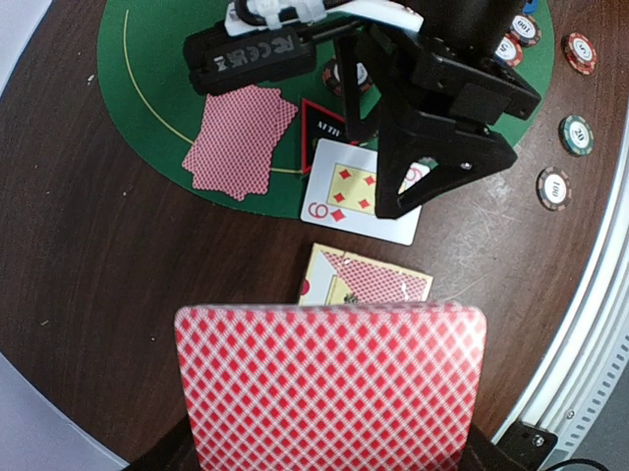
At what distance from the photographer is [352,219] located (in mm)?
247

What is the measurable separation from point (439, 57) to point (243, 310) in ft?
0.33

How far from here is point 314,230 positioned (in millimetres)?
253

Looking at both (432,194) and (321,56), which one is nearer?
(432,194)

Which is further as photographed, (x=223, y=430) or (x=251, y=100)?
(x=251, y=100)

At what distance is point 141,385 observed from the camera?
0.868 ft

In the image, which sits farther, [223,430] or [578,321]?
[578,321]

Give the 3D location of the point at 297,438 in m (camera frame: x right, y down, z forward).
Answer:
(-0.006, 0.041, 0.063)

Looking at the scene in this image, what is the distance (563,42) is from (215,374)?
1.327 ft

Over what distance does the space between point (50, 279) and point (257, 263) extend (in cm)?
23.4

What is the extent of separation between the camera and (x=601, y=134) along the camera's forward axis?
240 mm

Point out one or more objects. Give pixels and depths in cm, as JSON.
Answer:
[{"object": "rail", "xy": [590, 324], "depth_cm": 24.7}, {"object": "red-backed card", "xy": [329, 388], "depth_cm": 6.2}]

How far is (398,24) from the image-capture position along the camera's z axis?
0.345 ft

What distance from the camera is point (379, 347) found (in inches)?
2.40

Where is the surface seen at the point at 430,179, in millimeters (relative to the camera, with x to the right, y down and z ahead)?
(57, -35, 165)

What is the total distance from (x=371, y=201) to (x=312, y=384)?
0.647 feet

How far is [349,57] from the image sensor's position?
6.80 inches

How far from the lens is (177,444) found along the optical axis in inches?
2.48
